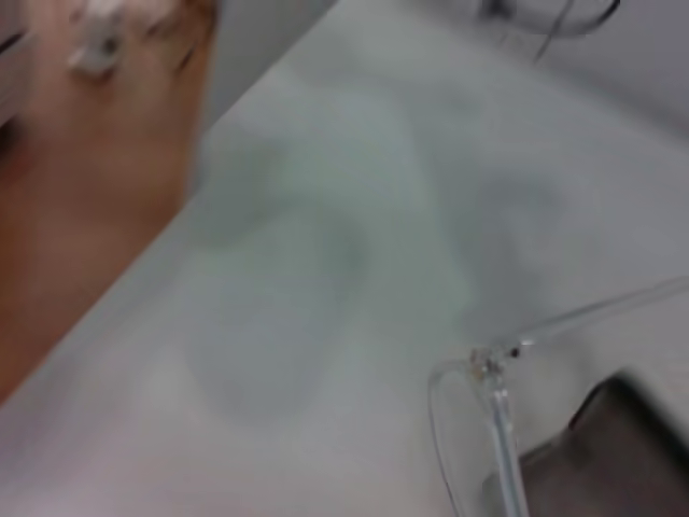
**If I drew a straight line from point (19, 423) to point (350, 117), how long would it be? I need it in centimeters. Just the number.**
36.5

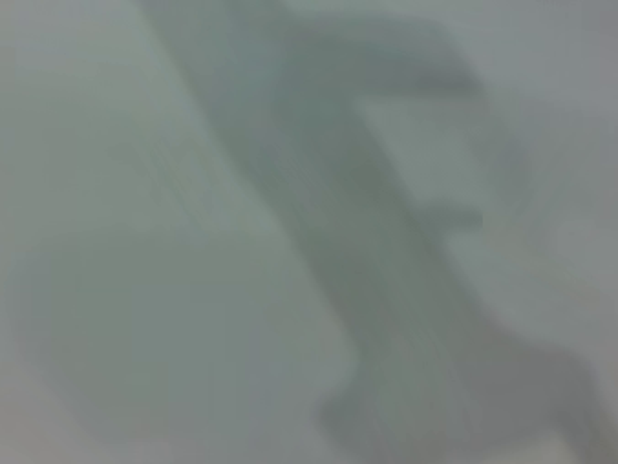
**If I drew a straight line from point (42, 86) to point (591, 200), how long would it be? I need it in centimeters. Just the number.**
20.4

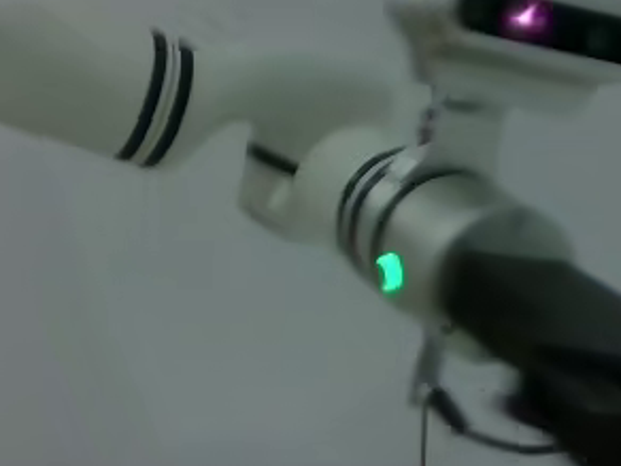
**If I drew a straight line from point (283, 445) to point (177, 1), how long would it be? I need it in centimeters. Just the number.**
29.8

